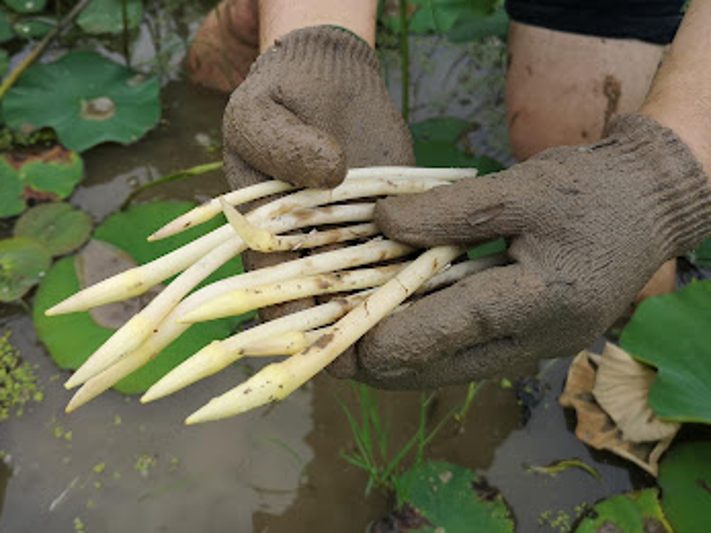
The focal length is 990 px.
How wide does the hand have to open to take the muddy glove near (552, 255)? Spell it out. Ninety-six millimetres.
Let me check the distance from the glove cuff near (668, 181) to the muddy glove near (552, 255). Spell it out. Seventy-four millimetres.
